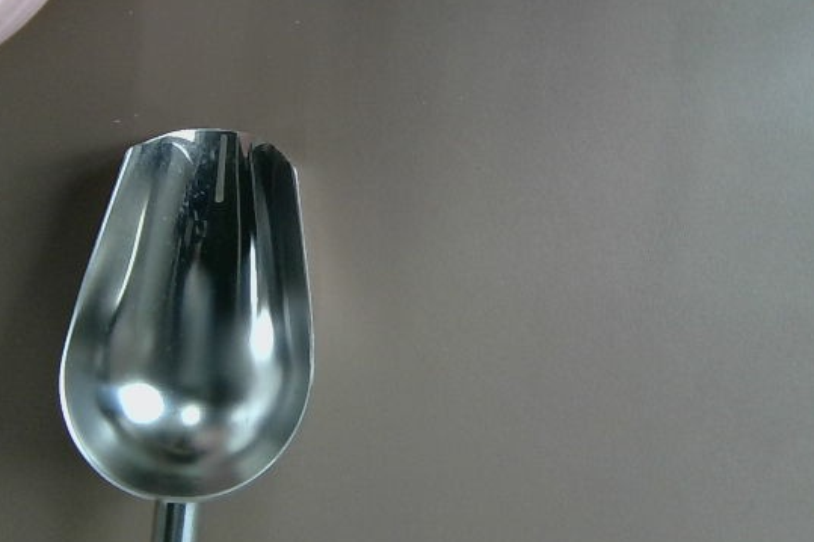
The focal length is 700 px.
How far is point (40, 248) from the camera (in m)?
0.310
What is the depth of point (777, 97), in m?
0.327
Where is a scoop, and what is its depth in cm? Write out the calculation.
Position in the image: (186, 363)
Opposite edges: (65, 346), (311, 346)
Size in pixels = 311 - 65 = 246 px
Physical size ≈ 9.8 cm
Distance = focal length × physical size / size in pixels = 700 × 9.8 / 246 = 27.9 cm
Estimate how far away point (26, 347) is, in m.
0.312
